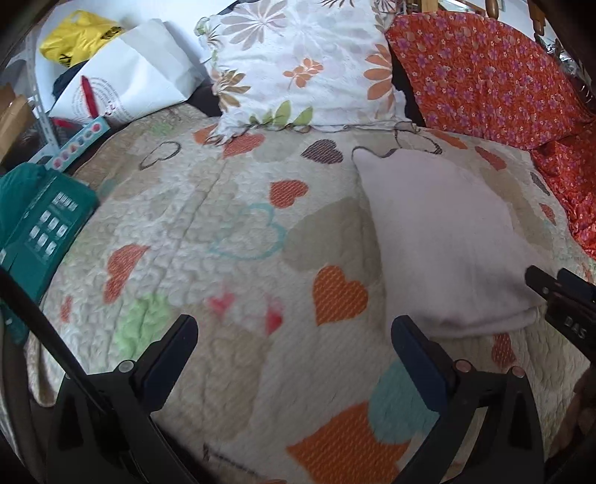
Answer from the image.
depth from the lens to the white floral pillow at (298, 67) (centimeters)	35.5
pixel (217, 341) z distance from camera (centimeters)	18.4
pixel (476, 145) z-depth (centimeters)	37.6
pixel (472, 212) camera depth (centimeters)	18.3
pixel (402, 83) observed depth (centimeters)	39.3
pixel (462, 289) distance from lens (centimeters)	15.5
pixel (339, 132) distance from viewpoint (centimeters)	40.3
